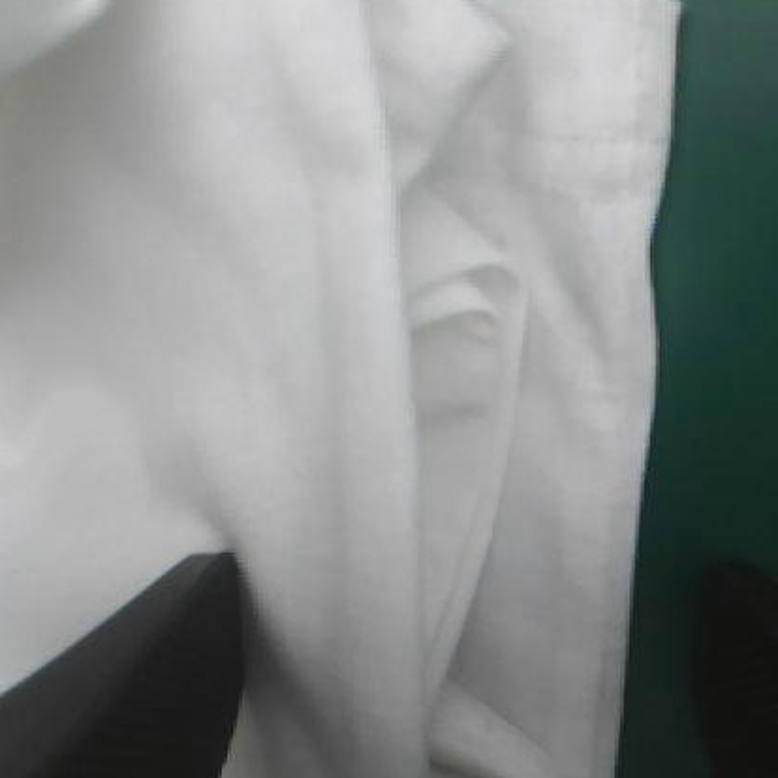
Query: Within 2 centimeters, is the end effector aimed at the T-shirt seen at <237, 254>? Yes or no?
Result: No.
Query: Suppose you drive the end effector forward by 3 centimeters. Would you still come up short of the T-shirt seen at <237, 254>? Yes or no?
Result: No.
